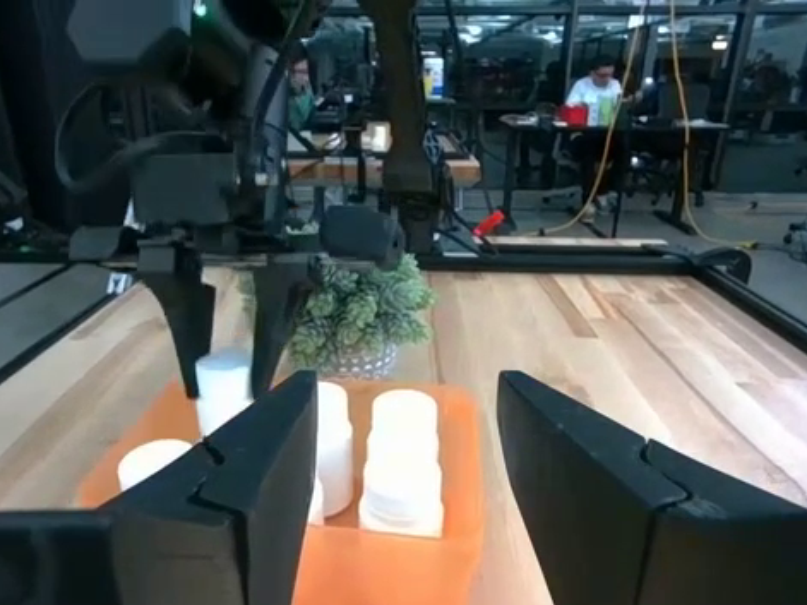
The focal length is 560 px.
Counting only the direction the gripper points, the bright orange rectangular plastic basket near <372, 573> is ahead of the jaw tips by 8.3 centimeters.
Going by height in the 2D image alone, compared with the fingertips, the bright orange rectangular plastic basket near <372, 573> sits lower.
